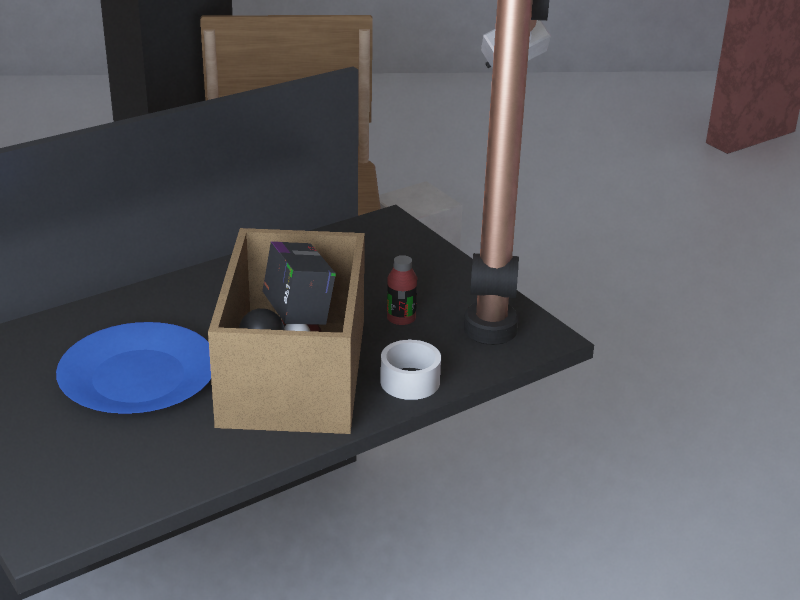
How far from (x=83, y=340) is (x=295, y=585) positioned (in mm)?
874

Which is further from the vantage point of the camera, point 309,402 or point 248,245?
point 248,245

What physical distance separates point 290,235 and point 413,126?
8.687 feet

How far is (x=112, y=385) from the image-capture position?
6.313 ft

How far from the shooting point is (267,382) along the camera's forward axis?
1800 millimetres

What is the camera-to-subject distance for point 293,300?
6.067 feet

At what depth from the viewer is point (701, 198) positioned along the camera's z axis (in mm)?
4155

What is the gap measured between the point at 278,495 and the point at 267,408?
1.079 metres

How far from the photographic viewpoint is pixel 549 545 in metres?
2.744

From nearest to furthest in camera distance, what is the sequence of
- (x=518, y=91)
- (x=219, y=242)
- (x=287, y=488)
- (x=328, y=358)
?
(x=328, y=358) < (x=518, y=91) < (x=219, y=242) < (x=287, y=488)

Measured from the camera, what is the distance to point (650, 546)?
2749 millimetres

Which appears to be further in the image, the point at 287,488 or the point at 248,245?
the point at 287,488

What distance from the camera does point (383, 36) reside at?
4927 millimetres

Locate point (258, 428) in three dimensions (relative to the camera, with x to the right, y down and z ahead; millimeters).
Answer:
(-208, 189, 1845)

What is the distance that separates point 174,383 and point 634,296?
198.3 centimetres

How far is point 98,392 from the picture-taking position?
6.261 ft

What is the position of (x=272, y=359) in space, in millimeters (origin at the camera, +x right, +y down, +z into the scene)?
(-181, 84, 1778)
